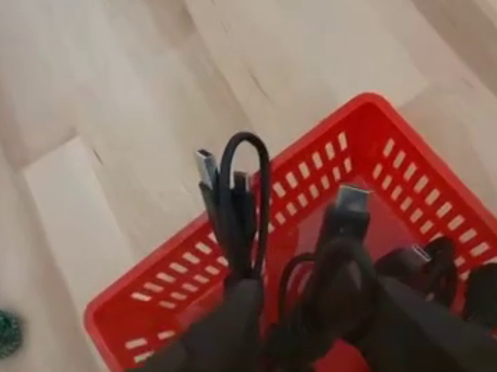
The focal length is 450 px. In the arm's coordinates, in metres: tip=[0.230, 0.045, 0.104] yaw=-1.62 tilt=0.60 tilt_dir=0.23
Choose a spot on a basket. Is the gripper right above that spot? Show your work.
Basket: at (392, 162)
Going straight down, the gripper lands at: (344, 307)
Error right in the picture ~ 0.025 m
Error up in the picture ~ 0.061 m
Picture right, in the arm's axes = (cos(yaw), sin(yaw)) = (cos(-1.62), sin(-1.62)) = (-0.049, -0.999)
Picture up, in the arm's axes = (-sin(yaw), cos(yaw)) = (0.999, -0.049)
Move = error right * picture right + error up * picture up = 0.025 * (-0.049, -0.999) + 0.061 * (0.999, -0.049) = (0.060, -0.028) m
Target = tip + move = (0.230, 0.045) + (0.060, -0.028) = (0.290, 0.017) m
Distance to move = sqrt(0.060**2 + (-0.028)**2) = 0.066 m
Lined up (within 0.02 m)? 0.066 >= 0.02, so no
